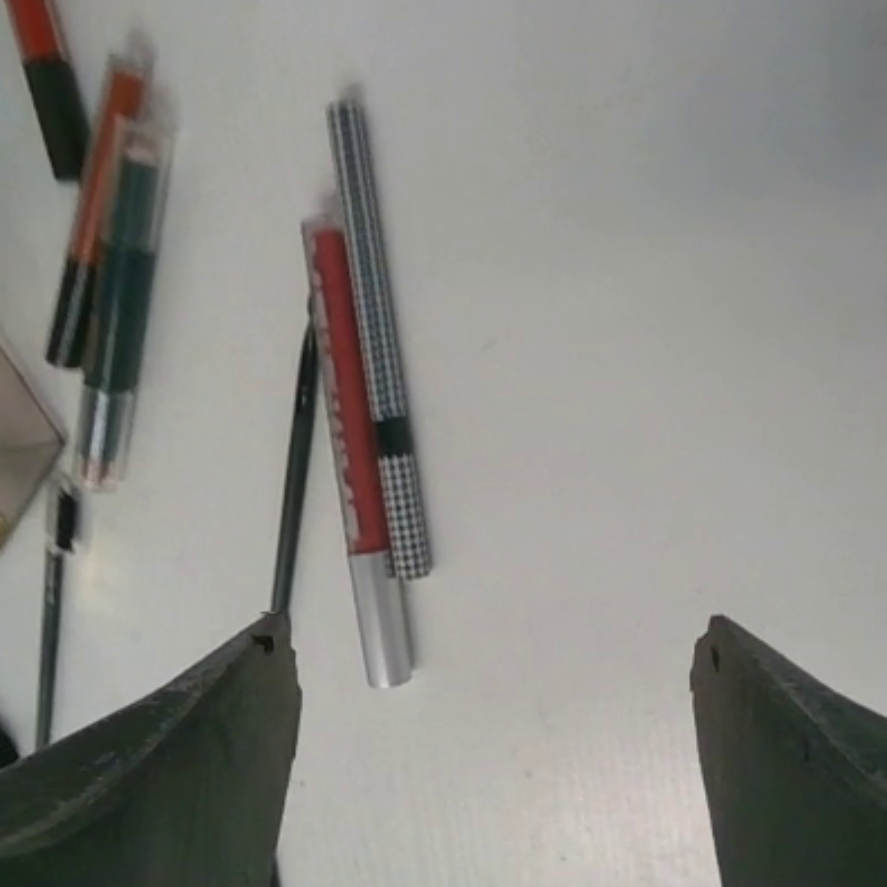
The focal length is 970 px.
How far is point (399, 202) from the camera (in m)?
0.26
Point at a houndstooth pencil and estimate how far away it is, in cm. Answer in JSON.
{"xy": [341, 113], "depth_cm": 25.7}
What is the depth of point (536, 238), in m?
0.24
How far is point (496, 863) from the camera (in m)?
0.28
